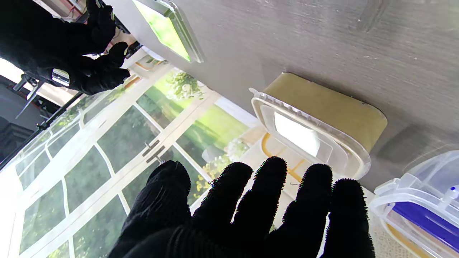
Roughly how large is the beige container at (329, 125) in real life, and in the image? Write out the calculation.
Physical size ≈ 15.3 cm
Edges: (252, 99), (371, 147)
Size in pixels = sqrt((371 - 252)^2 + (147 - 99)^2) = 128 px
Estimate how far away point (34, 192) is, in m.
0.72
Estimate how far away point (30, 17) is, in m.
0.20
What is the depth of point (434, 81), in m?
0.15
